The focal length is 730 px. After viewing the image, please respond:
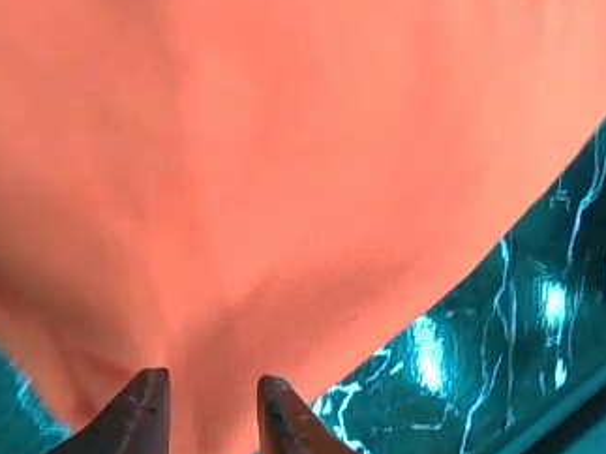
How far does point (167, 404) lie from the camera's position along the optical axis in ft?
0.49

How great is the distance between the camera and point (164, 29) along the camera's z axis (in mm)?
126

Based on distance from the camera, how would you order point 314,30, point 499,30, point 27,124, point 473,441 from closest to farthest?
point 27,124 < point 314,30 < point 499,30 < point 473,441

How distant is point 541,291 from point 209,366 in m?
0.18

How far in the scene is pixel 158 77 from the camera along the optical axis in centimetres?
12.8

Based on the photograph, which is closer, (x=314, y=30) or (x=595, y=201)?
(x=314, y=30)

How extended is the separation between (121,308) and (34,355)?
2.4 centimetres

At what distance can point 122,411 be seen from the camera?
113 mm

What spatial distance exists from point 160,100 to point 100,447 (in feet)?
0.20

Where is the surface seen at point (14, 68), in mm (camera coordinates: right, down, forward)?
(-45, -25, 112)

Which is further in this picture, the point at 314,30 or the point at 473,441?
the point at 473,441

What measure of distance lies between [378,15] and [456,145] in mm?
39

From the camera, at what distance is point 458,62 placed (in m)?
0.17

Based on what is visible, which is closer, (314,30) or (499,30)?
(314,30)

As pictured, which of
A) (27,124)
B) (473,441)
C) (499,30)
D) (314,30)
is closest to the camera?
(27,124)

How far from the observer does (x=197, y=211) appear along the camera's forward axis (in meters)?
0.14

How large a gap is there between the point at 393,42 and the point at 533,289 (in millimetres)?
161

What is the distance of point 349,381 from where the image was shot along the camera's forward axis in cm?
23.1

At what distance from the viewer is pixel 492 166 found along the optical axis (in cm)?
18.3

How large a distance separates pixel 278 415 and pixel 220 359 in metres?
0.04

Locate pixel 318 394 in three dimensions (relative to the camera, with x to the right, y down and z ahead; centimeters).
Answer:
(0.3, 4.0, 17.4)

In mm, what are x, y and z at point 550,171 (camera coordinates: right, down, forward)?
(64, -14, 202)

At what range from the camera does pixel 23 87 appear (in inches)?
4.47
